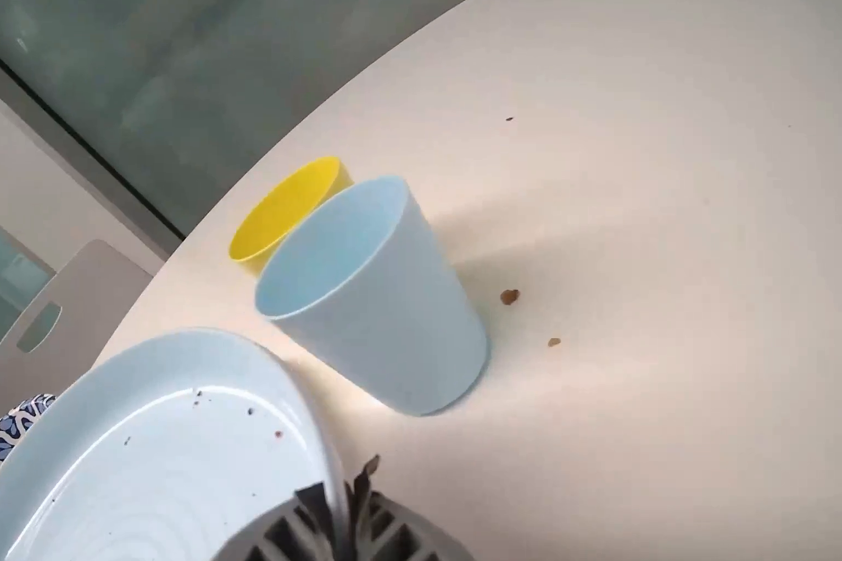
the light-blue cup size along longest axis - 10.3 cm.
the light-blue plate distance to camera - 20.5 cm.
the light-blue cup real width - 6.4 cm.
